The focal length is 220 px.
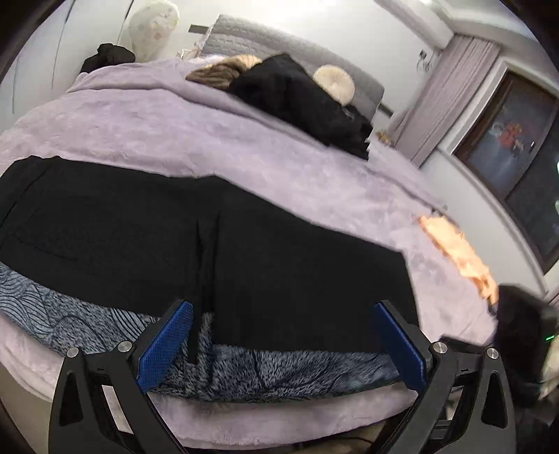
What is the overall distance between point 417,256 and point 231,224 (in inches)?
14.59

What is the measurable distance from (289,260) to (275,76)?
0.462m

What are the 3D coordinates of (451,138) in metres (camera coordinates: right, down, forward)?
(1.530, -0.897, 1.323)

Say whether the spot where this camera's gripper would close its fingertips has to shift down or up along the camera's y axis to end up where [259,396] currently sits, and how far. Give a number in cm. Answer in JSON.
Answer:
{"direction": "down", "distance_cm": 6.8}

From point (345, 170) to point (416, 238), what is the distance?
240 mm

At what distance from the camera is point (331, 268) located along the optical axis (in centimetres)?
21.2

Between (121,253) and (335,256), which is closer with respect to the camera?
(121,253)

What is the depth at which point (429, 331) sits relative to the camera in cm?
24.7

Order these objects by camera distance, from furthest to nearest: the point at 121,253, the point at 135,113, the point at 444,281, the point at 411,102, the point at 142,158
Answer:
the point at 411,102 > the point at 444,281 > the point at 135,113 > the point at 142,158 > the point at 121,253

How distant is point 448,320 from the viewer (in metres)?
0.291

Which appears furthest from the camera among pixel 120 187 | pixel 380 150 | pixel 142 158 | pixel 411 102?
pixel 411 102

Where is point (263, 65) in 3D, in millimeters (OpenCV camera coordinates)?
(-48, -472, 449)

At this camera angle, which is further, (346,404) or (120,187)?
(120,187)

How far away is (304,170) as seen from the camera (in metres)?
0.402

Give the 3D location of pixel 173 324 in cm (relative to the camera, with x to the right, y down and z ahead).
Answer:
(-5.0, 4.0, 8.5)

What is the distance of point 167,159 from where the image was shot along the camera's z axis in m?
0.243

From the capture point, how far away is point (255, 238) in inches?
7.74

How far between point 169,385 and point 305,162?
16.63 inches

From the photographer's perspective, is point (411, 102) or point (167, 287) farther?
point (411, 102)

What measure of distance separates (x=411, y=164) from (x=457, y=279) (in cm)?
98.8

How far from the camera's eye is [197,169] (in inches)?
9.82

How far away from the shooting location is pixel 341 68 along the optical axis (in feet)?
4.478

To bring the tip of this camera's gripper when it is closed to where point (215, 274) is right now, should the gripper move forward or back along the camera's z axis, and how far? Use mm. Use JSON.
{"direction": "forward", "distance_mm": 25}

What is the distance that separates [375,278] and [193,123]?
0.389 m

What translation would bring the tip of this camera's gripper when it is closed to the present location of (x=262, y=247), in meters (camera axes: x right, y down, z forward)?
(-0.017, -0.027, 0.063)

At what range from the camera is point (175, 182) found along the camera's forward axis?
0.201 m

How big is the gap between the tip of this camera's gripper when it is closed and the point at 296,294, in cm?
4.8
